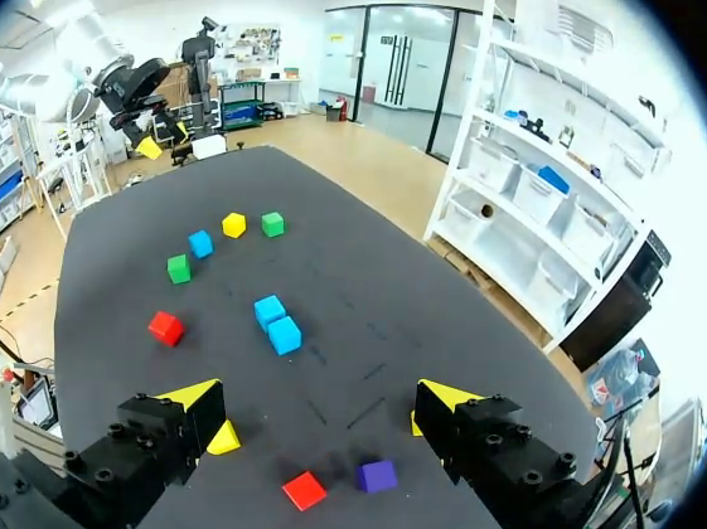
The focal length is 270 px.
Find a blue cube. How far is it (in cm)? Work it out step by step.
Position in the image: (284, 331)
Edges: (277, 320), (293, 350)
Span in the image = sqrt((293 - 277)^2 + (350 - 320)^2) = 34 px
Real span ≈ 4.0 cm
Depth = focal length * real span / span in the image = 270 * 4.0 / 34 = 31.8 cm
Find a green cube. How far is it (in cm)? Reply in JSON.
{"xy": [177, 265], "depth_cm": 35.5}
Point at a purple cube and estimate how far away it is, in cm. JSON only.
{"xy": [376, 476], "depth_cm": 20.2}
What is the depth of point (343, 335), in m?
0.341
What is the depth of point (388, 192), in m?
2.122
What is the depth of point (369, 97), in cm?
307.7
